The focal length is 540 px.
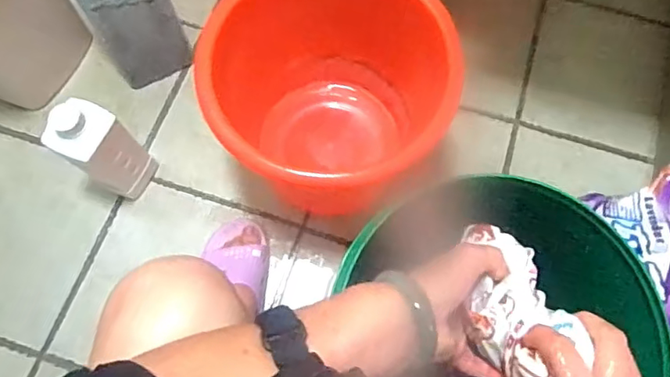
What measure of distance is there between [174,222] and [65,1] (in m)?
0.44

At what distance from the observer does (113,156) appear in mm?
790

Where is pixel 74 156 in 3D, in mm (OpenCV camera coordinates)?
(-343, -44, 722)

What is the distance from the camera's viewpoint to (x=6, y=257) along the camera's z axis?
2.858ft

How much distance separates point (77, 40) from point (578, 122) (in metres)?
0.95

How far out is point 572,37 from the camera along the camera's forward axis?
99.5cm

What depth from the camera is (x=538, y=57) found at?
1008 millimetres

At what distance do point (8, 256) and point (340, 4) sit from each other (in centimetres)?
64.7

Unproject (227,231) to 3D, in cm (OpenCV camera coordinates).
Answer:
(-17.0, 6.7, 86.9)

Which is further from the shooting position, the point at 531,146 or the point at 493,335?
the point at 531,146

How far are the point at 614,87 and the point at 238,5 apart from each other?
71.8 centimetres

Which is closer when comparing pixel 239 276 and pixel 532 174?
pixel 239 276

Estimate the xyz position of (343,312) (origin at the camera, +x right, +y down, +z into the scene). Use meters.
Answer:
(0.006, 0.081, 0.365)

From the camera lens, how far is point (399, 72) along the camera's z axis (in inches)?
34.09

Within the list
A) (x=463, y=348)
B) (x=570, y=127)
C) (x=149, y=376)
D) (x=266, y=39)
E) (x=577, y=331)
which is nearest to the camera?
(x=149, y=376)

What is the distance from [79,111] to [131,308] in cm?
41.3

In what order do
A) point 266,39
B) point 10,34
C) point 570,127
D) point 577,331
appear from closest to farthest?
point 577,331 → point 266,39 → point 10,34 → point 570,127

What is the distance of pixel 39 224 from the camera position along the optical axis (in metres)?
0.88

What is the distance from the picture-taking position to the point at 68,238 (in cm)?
88.6

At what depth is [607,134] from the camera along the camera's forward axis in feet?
3.15

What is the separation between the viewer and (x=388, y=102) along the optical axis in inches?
35.95

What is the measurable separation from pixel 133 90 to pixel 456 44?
583 millimetres

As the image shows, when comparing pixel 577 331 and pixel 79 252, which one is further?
pixel 79 252
